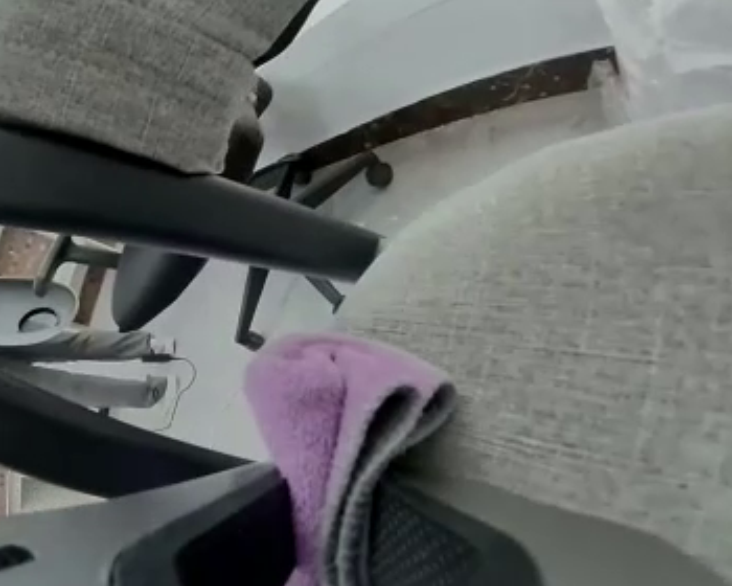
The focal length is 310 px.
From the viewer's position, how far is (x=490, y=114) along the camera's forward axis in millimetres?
727

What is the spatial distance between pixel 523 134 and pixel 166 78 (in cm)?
76.9

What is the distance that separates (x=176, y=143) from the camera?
4.41 inches

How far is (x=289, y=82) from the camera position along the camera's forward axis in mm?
765

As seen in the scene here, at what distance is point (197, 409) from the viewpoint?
47.91 inches

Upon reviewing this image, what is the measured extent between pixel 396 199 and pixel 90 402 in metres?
1.447

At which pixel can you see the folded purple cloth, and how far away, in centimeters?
(333,411), 9.1 centimeters

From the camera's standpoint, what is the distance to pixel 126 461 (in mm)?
107

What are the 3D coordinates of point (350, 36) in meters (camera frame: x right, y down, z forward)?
(-0.022, -0.583, 0.614)

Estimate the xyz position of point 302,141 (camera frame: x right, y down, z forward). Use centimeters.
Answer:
(-20.3, -50.8, 98.6)

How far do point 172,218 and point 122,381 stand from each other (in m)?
1.517

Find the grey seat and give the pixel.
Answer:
(699,308)

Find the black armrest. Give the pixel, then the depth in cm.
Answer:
[70, 201], 8.7 cm

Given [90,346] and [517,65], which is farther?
[90,346]

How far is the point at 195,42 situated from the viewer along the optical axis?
0.322ft

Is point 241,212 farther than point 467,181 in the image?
No

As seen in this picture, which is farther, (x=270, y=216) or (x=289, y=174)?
(x=289, y=174)

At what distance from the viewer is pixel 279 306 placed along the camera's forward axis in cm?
105.0

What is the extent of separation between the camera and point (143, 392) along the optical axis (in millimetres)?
1217

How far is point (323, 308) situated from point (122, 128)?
836 millimetres
